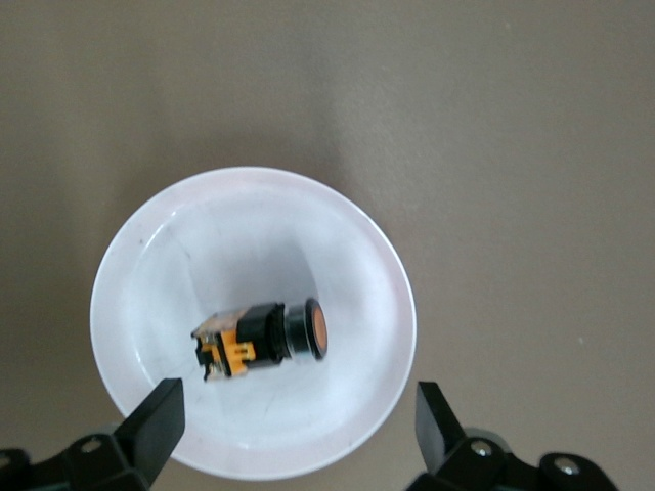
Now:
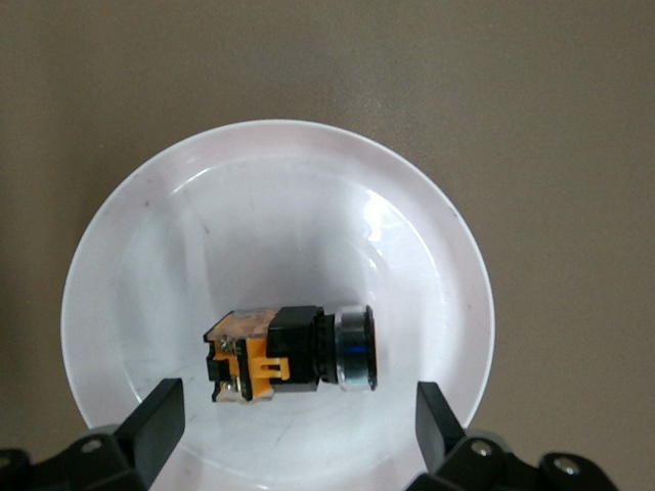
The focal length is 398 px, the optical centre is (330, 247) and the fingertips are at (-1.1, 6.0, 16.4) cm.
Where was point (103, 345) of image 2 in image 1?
[124, 350]
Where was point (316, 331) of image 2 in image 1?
[272, 321]
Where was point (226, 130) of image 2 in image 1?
[189, 181]
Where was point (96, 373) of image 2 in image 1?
[121, 372]
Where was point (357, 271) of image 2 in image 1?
[307, 271]
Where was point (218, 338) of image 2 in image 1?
[202, 334]
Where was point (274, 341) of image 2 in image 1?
[241, 331]
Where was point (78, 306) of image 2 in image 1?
[101, 322]
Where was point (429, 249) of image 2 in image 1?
[359, 249]
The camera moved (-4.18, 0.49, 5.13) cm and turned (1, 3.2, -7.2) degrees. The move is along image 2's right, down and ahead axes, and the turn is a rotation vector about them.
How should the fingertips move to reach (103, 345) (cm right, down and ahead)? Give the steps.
In image 1: (124, 350)
Lens distortion: small
Corrected for the turn = (124, 350) rotated by (-1, -3.2, 7.2) degrees = (82, 332)
Parallax in x = 82 − 103 = -21 px
Pixels from centre = 82 − 330 = -248 px
Depth = (focal length × move right − pixels from centre × move ahead) ÷ parallax = (398 × (-4.18) − (-248) × 5.13) ÷ (-21) = (-1663.64 − (-1272.24)) ÷ (-21) = -391.4 ÷ (-21) = 18.6 cm
Right of the camera ≈ -10.7 cm
Down from the camera ≈ 4.7 cm
From the fingertips = (right, down, depth) − fingertips = (-10.7, 4.7, 18.6) − (-1.1, 6.0, 16.4) = (-9.6, -1.3, 2.2) cm
Between the fingers? no
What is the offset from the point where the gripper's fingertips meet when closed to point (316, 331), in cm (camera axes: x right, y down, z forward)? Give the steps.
In image 1: (272, 321)
Lens distortion: small
Corrected for the turn = (272, 321) rotated by (-1, -3.2, 7.2) degrees = (239, 320)
Parallax in x = 239 − 316 = -77 px
Pixels from centre = 239 − 330 = -91 px
Depth = (focal length × move right − pixels from centre × move ahead) ÷ parallax = (398 × (-4.18) − (-91) × 5.13) ÷ (-77) = (-1663.64 − (-466.83)) ÷ (-77) = -1196.81 ÷ (-77) = 15.5 cm
Right of the camera = (x − centre x) × depth ÷ focal length = (316 − 330) × 15.5 ÷ 398 = -0.5 cm
Down from the camera = (y − centre y) × depth ÷ focal length = (331 − 247) × 15.5 ÷ 398 = 3.3 cm
From the fingertips = (right, down, depth) − fingertips = (-0.5, 3.3, 15.5) − (-1.1, 6.0, 16.4) = (0.6, -2.7, -0.9) cm
Between the fingers? no
